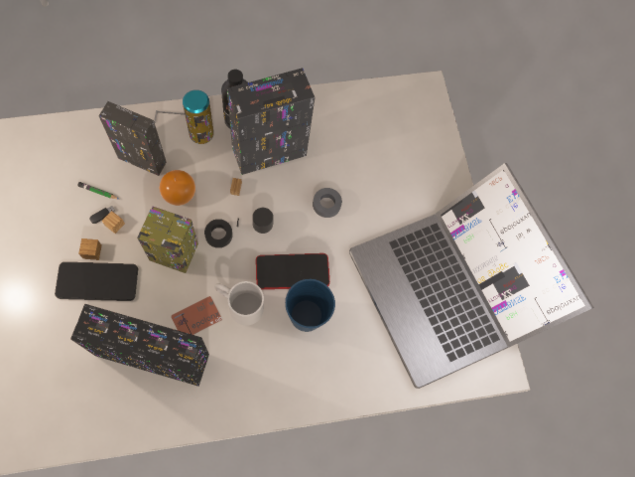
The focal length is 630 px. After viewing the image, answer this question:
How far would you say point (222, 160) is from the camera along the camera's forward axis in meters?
1.331

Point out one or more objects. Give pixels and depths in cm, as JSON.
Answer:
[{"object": "laptop", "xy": [468, 279], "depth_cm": 127.4}, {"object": "cup", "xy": [310, 304], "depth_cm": 123.6}, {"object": "box", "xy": [141, 344], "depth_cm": 101.9}]

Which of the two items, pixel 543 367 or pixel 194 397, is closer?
pixel 194 397

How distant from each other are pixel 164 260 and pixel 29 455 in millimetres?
420

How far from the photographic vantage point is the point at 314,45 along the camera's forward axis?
2588mm

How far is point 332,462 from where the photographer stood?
2039 millimetres

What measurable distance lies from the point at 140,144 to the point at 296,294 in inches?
16.31

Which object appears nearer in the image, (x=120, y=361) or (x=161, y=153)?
(x=120, y=361)

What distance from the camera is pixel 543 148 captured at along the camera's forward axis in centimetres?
250.9

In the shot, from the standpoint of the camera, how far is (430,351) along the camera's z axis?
1.217 meters

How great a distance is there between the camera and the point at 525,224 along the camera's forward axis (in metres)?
1.180

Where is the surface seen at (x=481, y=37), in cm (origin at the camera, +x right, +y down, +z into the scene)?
(68.7, -84.2, 267.0)

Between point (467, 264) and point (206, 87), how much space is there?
61.13 inches

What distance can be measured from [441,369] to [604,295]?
1371 mm

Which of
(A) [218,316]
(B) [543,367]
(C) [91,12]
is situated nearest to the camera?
(A) [218,316]

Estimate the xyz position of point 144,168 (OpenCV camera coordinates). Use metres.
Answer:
(-0.362, -0.146, 1.300)

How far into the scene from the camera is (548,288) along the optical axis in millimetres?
1163

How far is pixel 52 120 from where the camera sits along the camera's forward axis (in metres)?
1.329
